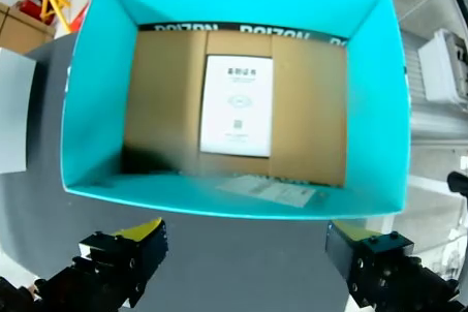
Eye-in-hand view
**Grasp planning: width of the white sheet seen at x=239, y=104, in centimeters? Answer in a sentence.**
Edge to edge, the white sheet seen at x=239, y=104 spans 11.1 cm.

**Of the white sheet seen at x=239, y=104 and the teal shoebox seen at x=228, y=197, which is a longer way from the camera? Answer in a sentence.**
Seen from the camera, of the white sheet seen at x=239, y=104 and the teal shoebox seen at x=228, y=197 the further one is the white sheet.

